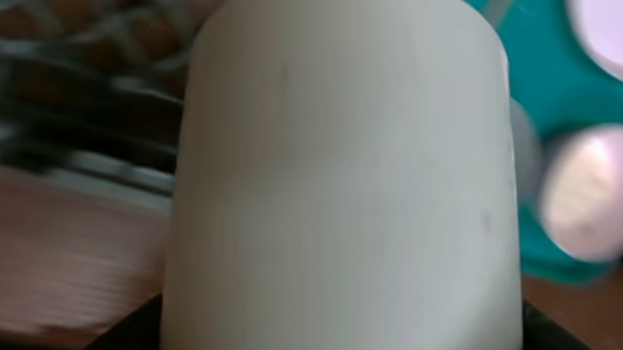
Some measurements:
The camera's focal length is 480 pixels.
So is the cup at (340, 181) further from the camera than 1.2 inches, would you say?
Answer: Yes.
Using depth, how far is the cup at (340, 181) from the point at (471, 251), in inches?
Answer: 0.9 inches.
Depth estimate for the point at (204, 169), please. In inches, please.
Answer: 3.1 inches.
what's the real distance the point at (291, 199) to the point at (117, 120)
In inches, please.
Answer: 12.0 inches.
What's the range from the camera to the point at (291, 199), in inches?
Answer: 2.7 inches.
distance from camera to the point at (292, 18), in inches?
Answer: 2.9 inches.
what depth is the point at (282, 51) at
In inches, please.
Answer: 2.8 inches.
